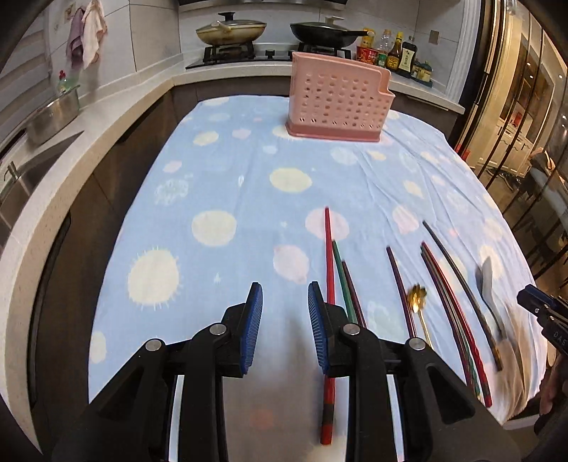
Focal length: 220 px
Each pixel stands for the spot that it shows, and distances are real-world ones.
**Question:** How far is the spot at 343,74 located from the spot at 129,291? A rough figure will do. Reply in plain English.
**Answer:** The distance is about 16 inches.

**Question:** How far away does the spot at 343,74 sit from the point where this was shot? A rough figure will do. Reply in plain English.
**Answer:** Around 10 inches.

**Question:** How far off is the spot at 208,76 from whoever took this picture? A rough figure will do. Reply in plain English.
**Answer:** About 23 inches.

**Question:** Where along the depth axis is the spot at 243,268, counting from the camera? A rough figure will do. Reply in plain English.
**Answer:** 8 inches, roughly.

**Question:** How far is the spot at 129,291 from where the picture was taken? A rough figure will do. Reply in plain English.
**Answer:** 7 inches or so.

